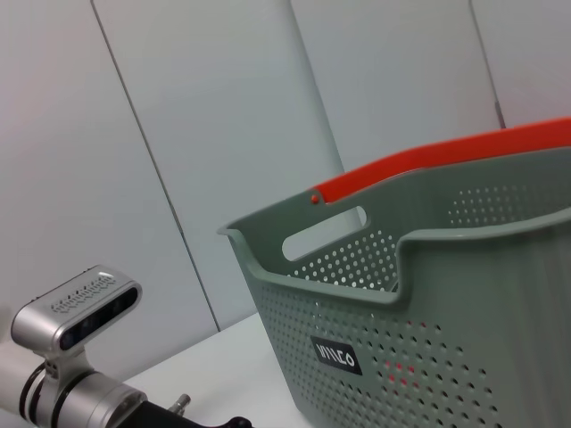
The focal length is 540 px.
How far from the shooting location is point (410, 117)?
0.704m

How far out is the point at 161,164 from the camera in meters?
0.823

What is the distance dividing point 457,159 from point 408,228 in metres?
0.101

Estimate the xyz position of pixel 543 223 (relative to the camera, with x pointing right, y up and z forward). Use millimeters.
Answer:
(100, -3, 216)

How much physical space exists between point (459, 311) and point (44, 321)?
301mm

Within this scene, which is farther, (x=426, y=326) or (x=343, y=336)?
(x=343, y=336)

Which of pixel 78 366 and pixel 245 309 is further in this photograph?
pixel 245 309

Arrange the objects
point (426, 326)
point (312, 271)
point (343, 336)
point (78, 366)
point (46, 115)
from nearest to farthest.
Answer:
point (426, 326) → point (343, 336) → point (78, 366) → point (312, 271) → point (46, 115)

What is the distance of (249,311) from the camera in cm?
88.9

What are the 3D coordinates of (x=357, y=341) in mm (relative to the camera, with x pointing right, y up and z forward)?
(43, -81, 348)

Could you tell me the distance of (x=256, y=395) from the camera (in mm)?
606

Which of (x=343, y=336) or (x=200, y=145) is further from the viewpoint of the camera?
(x=200, y=145)

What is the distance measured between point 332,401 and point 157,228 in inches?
19.15

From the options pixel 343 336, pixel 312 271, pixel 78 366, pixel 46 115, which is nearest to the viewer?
pixel 343 336

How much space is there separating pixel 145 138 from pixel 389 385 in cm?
59.4

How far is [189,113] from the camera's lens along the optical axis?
835 millimetres

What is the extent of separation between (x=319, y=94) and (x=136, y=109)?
29.4 centimetres

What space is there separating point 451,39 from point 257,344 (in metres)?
0.460

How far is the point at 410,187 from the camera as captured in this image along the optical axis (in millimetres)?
601

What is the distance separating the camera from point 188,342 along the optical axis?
2.803 feet

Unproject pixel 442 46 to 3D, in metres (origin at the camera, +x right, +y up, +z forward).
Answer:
(0.170, 0.189, 0.608)

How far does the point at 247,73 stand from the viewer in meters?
0.866

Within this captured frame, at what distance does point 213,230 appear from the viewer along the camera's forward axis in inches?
33.93
